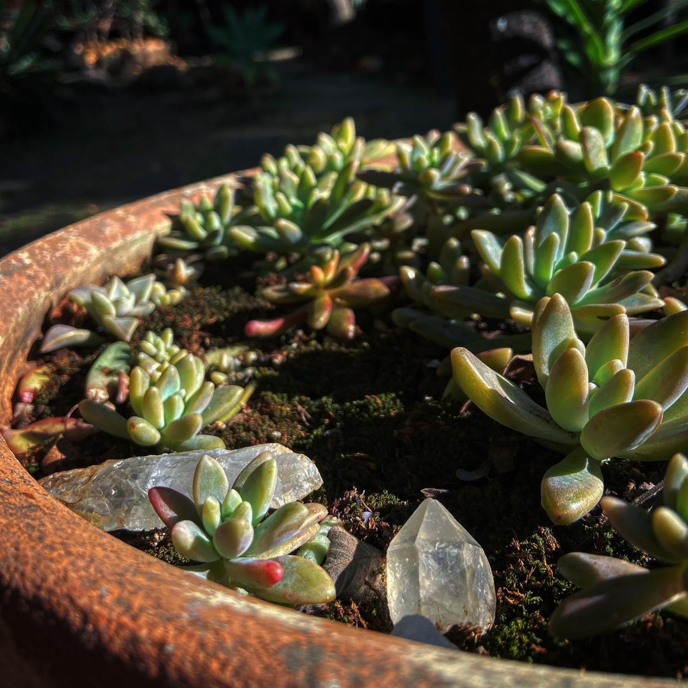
Please check if the mineral specimen on soil located at (174,470)'s width goes beyond 0.06 meters. Answer yes or no. Answer: No.
How long is the mineral specimen on soil located at (174,470), as best you can tell? A rough figure will do. Answer in a sentence. Answer: I'd say 0.09 meters.
how long is the succulent plant located at (564,267) actually, not in the image
A rough figure will do. Tell me briefly. Answer: About 0.09 meters.
